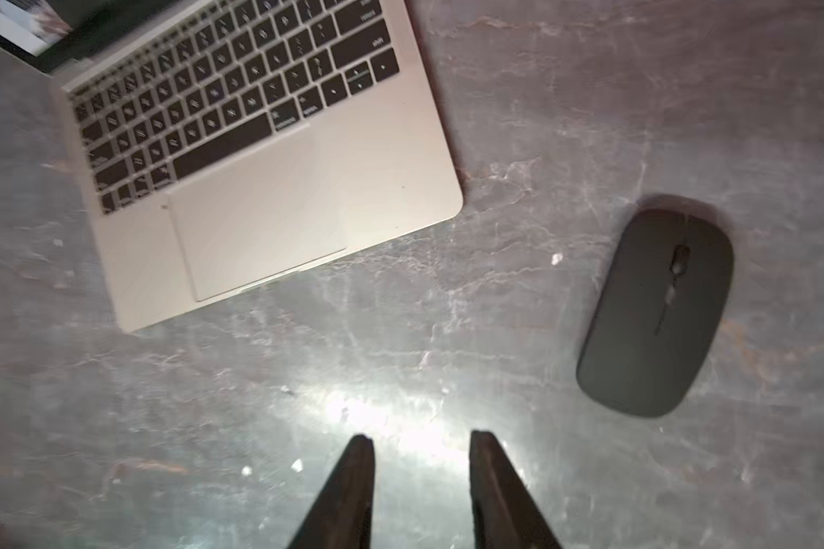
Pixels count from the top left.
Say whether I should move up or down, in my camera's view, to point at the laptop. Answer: Seen from the hand camera, aiming at the laptop calls for a shift up.
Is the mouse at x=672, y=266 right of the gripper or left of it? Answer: To line up with the mouse, the gripper must shift right.
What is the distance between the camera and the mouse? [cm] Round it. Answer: Seen from the camera, the mouse lies at a depth of 20 centimeters.
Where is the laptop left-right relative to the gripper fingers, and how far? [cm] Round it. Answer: The left/right gap between the gripper fingers and the laptop measures 14 centimeters left.
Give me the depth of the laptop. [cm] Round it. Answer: Relative to the camera, the laptop sits at a depth of 27 centimeters.
